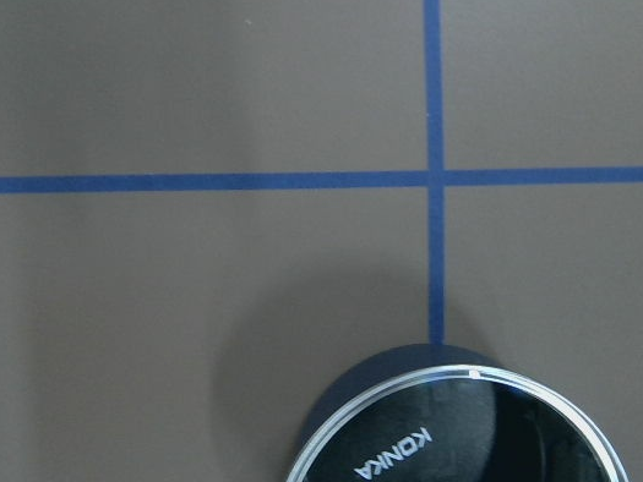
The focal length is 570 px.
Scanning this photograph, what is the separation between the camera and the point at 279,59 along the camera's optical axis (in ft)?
1.134

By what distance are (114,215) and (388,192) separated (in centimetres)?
16.7

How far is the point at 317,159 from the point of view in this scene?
34.8cm

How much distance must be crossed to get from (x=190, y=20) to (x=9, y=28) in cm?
10.7

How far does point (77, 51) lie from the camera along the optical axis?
0.345 meters

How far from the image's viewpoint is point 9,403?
1.152ft

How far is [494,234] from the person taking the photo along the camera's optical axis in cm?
35.0

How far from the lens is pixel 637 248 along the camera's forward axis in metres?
0.351

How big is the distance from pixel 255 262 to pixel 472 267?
5.29 inches

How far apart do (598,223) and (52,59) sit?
0.347 meters

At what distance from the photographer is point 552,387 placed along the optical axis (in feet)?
1.161

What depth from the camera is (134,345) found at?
35.1 centimetres

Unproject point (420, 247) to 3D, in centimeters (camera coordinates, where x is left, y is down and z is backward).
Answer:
(-6.1, 0.4, -35.0)

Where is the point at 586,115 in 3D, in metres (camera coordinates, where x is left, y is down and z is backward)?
(-0.164, -0.078, -0.348)

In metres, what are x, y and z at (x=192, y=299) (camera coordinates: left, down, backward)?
(0.079, 0.036, -0.350)

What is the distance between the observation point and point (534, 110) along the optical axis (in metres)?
0.348

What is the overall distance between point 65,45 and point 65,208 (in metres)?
0.097

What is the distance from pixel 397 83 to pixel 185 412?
24.1cm
